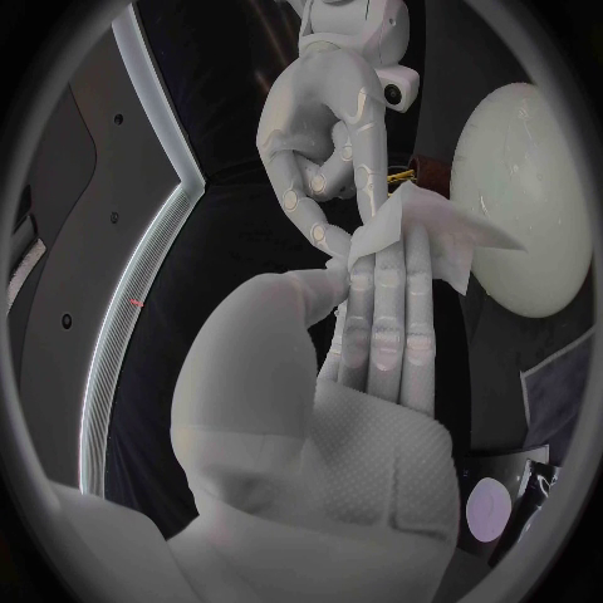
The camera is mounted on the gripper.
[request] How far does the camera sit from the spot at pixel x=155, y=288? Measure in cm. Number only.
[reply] 98.5
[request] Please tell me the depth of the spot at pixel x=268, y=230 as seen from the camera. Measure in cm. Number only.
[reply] 89.0
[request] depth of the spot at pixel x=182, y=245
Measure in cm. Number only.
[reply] 107.3
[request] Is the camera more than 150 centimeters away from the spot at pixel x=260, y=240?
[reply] no
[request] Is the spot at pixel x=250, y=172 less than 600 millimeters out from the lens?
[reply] no
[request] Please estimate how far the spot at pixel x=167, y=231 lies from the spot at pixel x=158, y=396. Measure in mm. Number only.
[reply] 993
